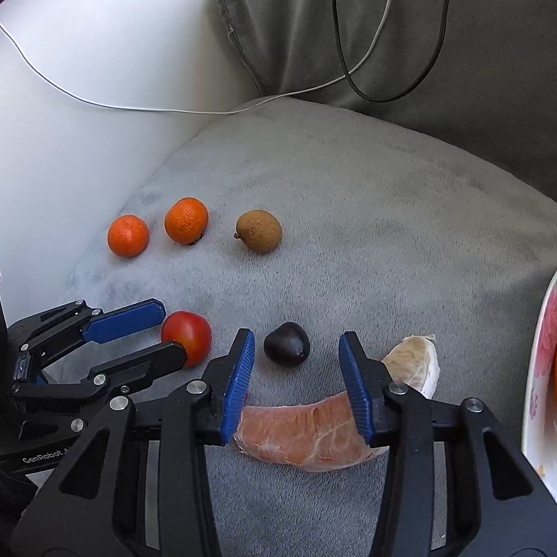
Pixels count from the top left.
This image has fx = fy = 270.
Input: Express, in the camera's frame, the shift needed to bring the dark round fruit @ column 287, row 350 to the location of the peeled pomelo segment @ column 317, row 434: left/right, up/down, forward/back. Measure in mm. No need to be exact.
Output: 14 mm right, 31 mm down, 30 mm back.
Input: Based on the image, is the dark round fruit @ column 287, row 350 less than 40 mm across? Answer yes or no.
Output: Yes.
